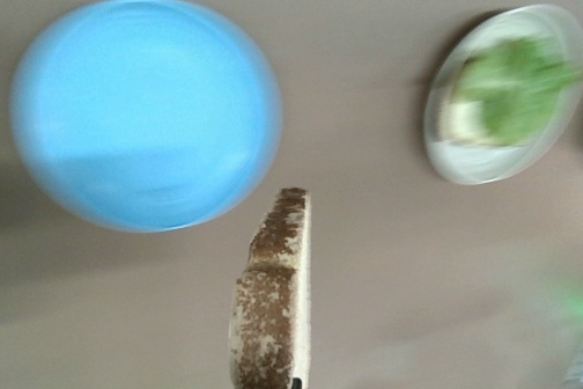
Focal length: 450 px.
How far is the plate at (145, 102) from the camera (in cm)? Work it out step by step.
Real size ~ 23.0 cm
Edge pixels: (10, 114), (280, 114)
Apparent size = 280 - 10 = 270 px
Distance = focal length * real size / apparent size = 450 * 23.0 / 270 = 38.3 cm
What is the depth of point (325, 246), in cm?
55.0
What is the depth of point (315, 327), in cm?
61.3
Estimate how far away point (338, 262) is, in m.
0.571
